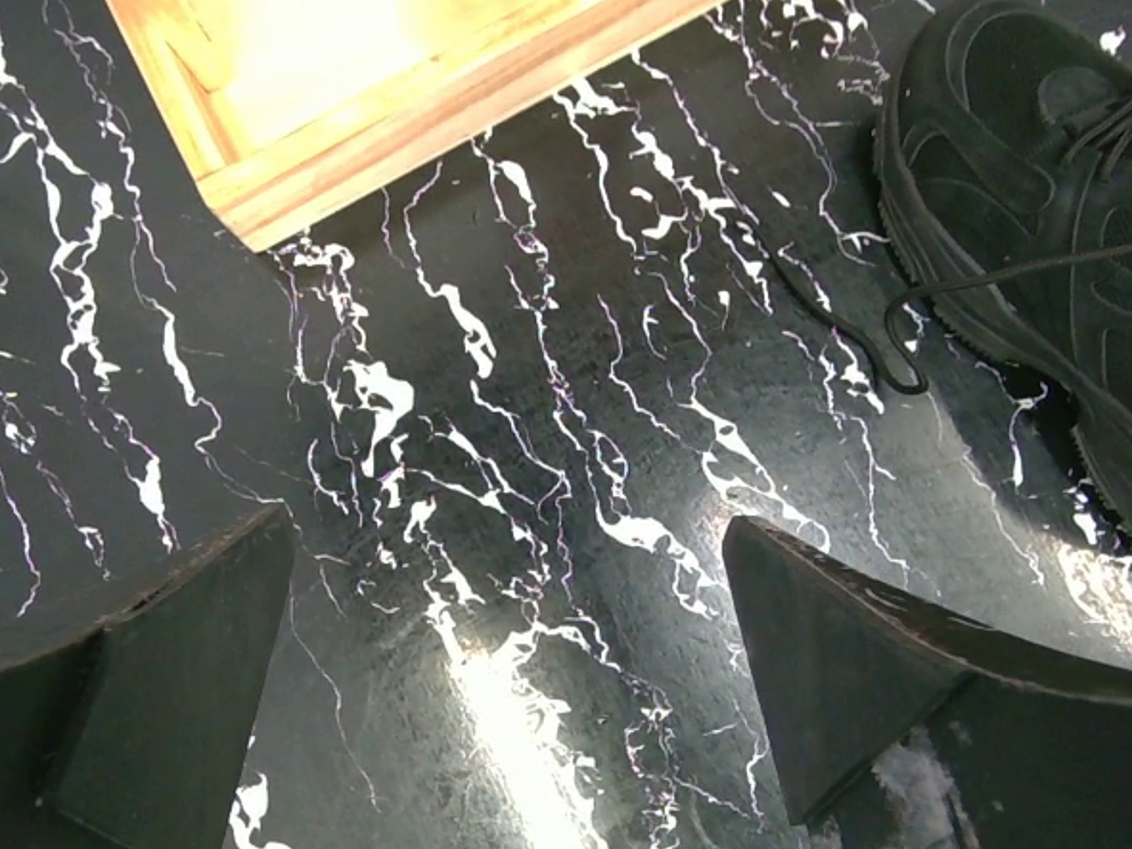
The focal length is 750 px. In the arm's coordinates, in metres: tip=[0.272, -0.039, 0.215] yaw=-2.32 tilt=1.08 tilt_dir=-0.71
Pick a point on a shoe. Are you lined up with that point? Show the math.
Shoe: pixel (1006, 114)
Spot straight below the gripper: (552, 569)
Error right in the image ≈ 0.190 m
Error up in the image ≈ 0.182 m
Image right, in the arm's axes = (cos(yaw), sin(yaw)) = (cos(-2.32), sin(-2.32)) = (-0.681, -0.732)
Image up, in the arm's axes = (-sin(yaw), cos(yaw)) = (0.732, -0.681)
Move = error right × image right + error up × image up = 0.190 × (-0.681, -0.732) + 0.182 × (0.732, -0.681) = (0.004, -0.263) m
New position = tip + move = (0.272, -0.039) + (0.004, -0.263) = (0.276, -0.302) m
Length of the move = √(0.004² + (-0.263)²) = 0.263 m
Lined up (within 0.02 m)? 0.263 ≥ 0.02, so no
